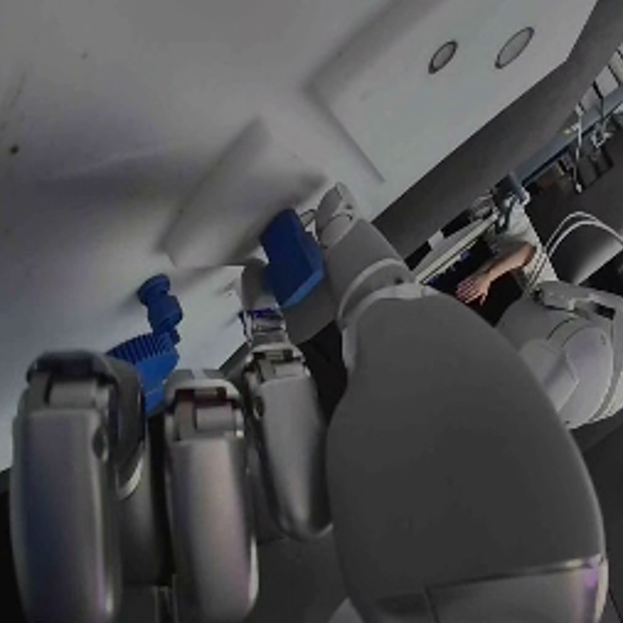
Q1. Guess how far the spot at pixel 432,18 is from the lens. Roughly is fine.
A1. 78mm

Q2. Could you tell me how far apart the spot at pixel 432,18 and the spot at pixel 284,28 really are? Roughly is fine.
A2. 44mm

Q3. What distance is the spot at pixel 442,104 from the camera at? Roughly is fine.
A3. 130mm

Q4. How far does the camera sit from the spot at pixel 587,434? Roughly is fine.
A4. 2140mm

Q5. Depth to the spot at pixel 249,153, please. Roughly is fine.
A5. 93mm

